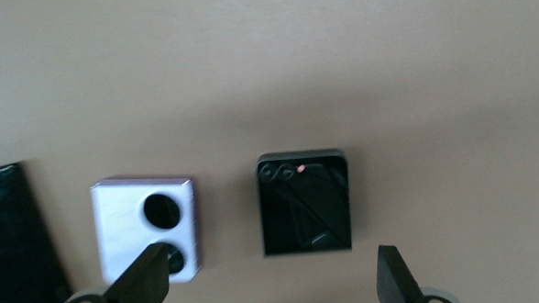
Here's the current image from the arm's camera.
**Suppose the lilac phone @ (146, 226) gets flicked horizontally so it leaves the picture as soon as possible. Does it go left or right?**
left

**Nudge the small black phone @ (304, 202) a little leftward in the picture: are the lilac phone @ (146, 226) and the small black phone @ (304, 202) then further apart or closer together?**
closer together

